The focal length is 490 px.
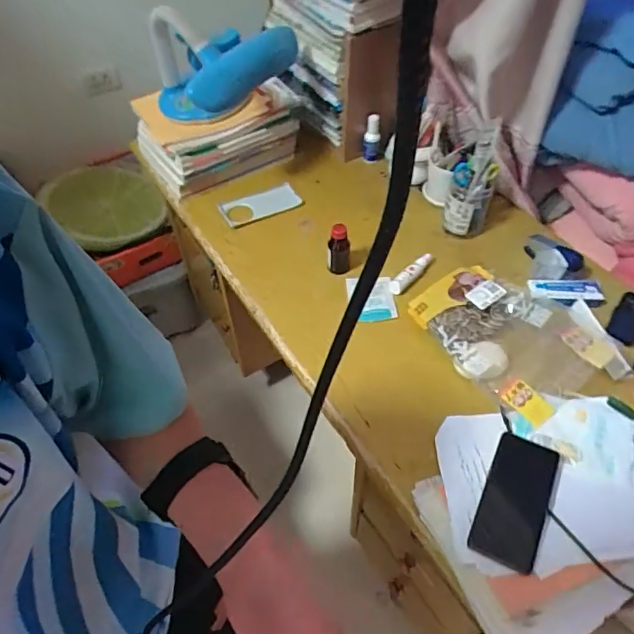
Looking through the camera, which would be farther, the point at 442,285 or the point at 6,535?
the point at 442,285

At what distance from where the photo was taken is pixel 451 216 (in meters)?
0.98

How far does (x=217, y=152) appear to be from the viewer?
3.665 feet

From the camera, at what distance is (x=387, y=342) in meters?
0.85

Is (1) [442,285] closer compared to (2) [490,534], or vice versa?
(2) [490,534]

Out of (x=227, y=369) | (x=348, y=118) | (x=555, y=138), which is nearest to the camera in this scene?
(x=555, y=138)

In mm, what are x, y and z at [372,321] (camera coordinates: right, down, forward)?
(99, 8, 870)

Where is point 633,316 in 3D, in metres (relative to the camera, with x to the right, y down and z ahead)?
(0.573, 0.000, 0.876)

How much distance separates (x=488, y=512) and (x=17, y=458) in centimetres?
54.3

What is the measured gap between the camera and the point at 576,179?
1.07m

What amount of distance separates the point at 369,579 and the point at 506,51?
1302 mm

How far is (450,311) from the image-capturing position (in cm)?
84.1

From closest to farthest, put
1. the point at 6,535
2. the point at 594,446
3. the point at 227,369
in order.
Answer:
the point at 6,535 < the point at 594,446 < the point at 227,369

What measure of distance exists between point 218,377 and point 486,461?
4.148 ft

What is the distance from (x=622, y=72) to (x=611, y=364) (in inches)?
23.03

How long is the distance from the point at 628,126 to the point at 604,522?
30.92 inches

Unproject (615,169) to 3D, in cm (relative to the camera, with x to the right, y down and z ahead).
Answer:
(61.4, -30.3, 100.3)

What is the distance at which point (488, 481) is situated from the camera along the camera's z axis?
641mm

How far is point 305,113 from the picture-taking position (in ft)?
4.12

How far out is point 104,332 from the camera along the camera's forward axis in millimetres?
352

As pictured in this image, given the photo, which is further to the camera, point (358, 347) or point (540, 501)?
point (358, 347)

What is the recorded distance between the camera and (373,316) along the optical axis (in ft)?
2.85

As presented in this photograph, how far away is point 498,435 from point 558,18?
72.0 centimetres
